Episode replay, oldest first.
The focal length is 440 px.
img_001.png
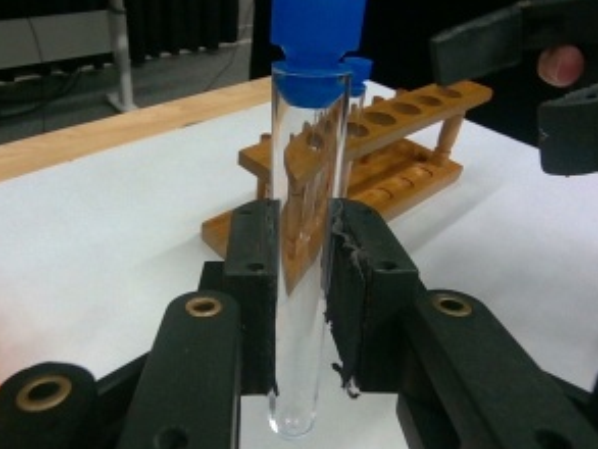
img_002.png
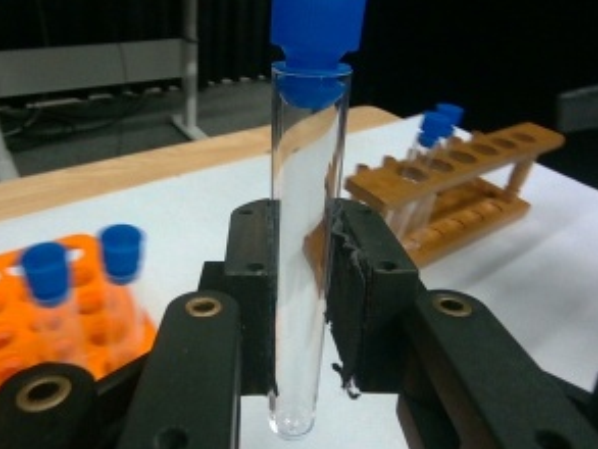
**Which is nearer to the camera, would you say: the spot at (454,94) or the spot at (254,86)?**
the spot at (454,94)

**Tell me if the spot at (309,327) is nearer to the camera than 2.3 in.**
no

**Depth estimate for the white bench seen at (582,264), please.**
around 15.9 in

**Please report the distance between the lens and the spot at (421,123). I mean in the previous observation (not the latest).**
around 12.1 in

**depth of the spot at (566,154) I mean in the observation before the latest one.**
around 5.2 in

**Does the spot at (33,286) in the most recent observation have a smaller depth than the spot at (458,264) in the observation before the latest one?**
yes

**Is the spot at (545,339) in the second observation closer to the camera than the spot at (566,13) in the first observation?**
no

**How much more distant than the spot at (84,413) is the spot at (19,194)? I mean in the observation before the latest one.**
around 10.3 in

